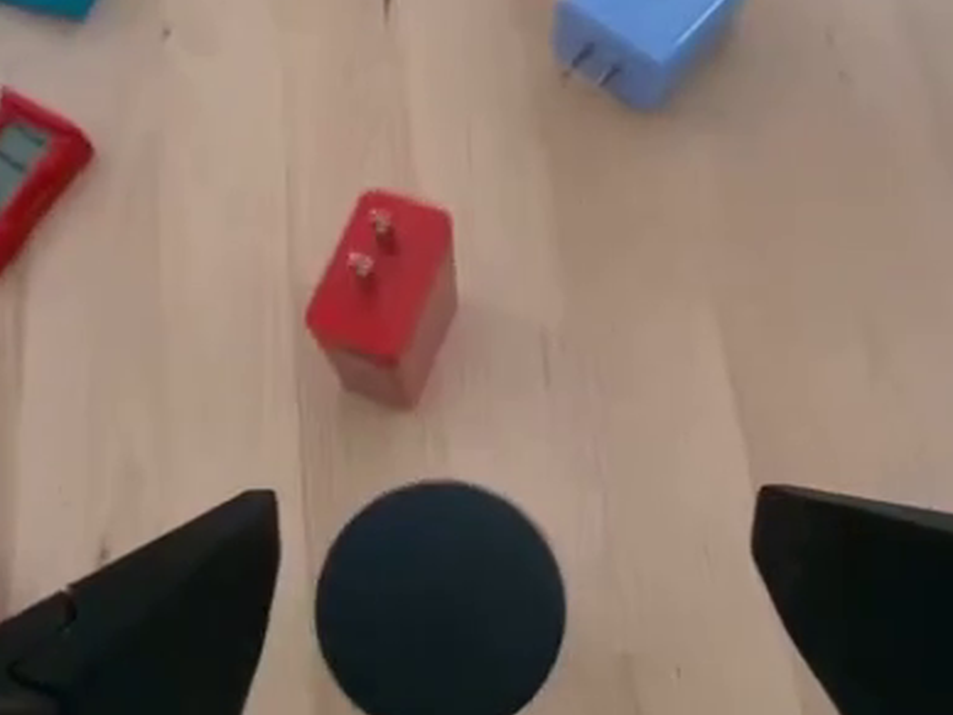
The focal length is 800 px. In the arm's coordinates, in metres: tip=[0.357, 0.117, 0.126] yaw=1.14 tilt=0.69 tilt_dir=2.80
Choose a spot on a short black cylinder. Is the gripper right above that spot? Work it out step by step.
Short black cylinder: pixel (438, 605)
Spot straight below the gripper: (527, 563)
Error right in the picture ≈ -0.016 m
Error up in the picture ≈ -0.008 m
Picture right, in the arm's axes = (cos(yaw), sin(yaw)) = (cos(1.14), sin(1.14)) = (0.418, 0.909)
Picture up, in the arm's axes = (-sin(yaw), cos(yaw)) = (-0.909, 0.418)
Move = error right × picture right + error up × picture up = -0.016 × (0.418, 0.909) + (-0.008) × (-0.909, 0.418) = (0.001, -0.018) m
Target = tip + move = (0.357, 0.117) + (0.001, -0.018) = (0.358, 0.099) m
Distance to move = √(0.001² + (-0.018)²) = 0.018 m
Lined up (within 0.02 m)? 0.018 < 0.02, so yes
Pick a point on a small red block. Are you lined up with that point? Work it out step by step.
Small red block: pixel (384, 298)
Spot straight below the gripper: (527, 563)
Error right in the picture ≈ -0.036 m
Error up in the picture ≈ 0.076 m
Picture right, in the arm's axes = (cos(yaw), sin(yaw)) = (cos(1.14), sin(1.14)) = (0.418, 0.909)
Picture up, in the arm's axes = (-sin(yaw), cos(yaw)) = (-0.909, 0.418)
Move = error right × picture right + error up × picture up = -0.036 × (0.418, 0.909) + 0.076 × (-0.909, 0.418) = (-0.084, -0.001) m
Target = tip + move = (0.357, 0.117) + (-0.084, -0.001) = (0.273, 0.116) m
Distance to move = √((-0.084)² + (-0.001)²) = 0.084 m
Lined up (within 0.02 m)? 0.084 ≥ 0.02, so no
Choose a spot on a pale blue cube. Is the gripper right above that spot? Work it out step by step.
Pale blue cube: pixel (652, 23)
Spot straight below the gripper: (527, 563)
Error right in the picture ≈ 0.048 m
Error up in the picture ≈ 0.188 m
Picture right, in the arm's axes = (cos(yaw), sin(yaw)) = (cos(1.14), sin(1.14)) = (0.418, 0.909)
Picture up, in the arm's axes = (-sin(yaw), cos(yaw)) = (-0.909, 0.418)
Move = error right × picture right + error up × picture up = 0.048 × (0.418, 0.909) + 0.188 × (-0.909, 0.418) = (-0.151, 0.122) m
Target = tip + move = (0.357, 0.117) + (-0.151, 0.122) = (0.206, 0.239) m
Distance to move = √((-0.151)² + 0.122²) = 0.194 m
Lined up (within 0.02 m)? 0.194 ≥ 0.02, so no
